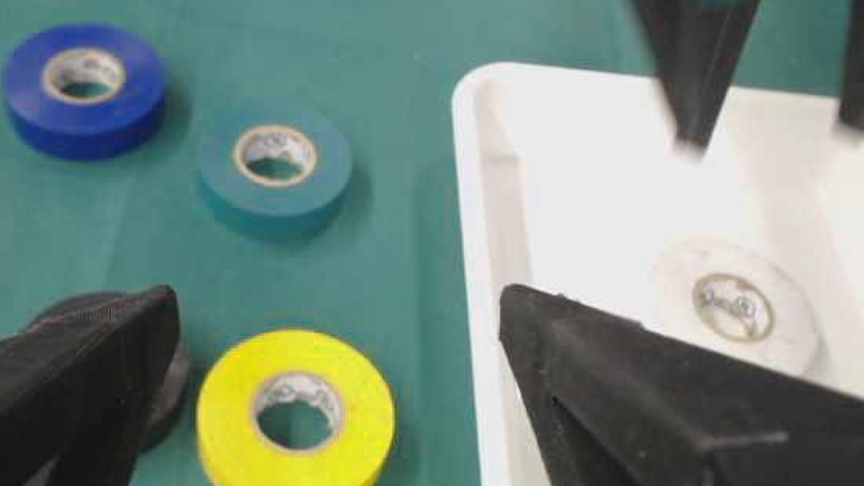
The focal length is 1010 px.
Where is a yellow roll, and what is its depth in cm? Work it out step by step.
Pixel: (275, 483)
Edges: (197, 427), (392, 427)
Span in pixels = 392 - 197 = 195 px
Actual span ≈ 7.3 cm
Distance = focal length * actual span / span in pixels = 1010 * 7.3 / 195 = 37.8 cm
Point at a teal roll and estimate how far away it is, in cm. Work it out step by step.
Pixel: (275, 164)
Edges: (199, 159), (347, 183)
Span in pixels = sqrt((347 - 199)^2 + (183 - 159)^2) = 150 px
Actual span ≈ 6.7 cm
Distance = focal length * actual span / span in pixels = 1010 * 6.7 / 150 = 45.1 cm
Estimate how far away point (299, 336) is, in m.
0.402
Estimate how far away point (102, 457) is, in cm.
12.9
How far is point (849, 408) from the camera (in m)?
0.094
